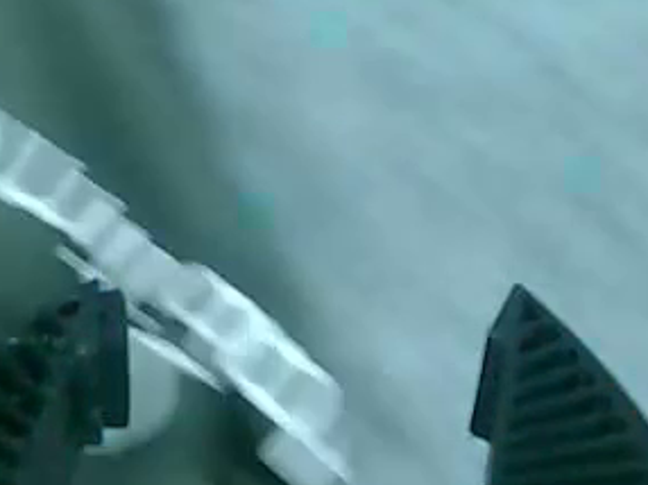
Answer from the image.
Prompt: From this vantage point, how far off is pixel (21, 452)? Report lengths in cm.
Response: 9.9 centimeters

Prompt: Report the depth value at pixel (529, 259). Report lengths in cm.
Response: 20.2 centimeters

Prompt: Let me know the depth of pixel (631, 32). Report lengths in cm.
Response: 19.2 centimeters

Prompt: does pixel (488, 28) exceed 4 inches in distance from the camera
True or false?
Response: true

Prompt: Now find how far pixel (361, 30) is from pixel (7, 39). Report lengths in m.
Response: 0.063 meters

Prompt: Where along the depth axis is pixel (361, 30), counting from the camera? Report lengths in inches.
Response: 7.3 inches

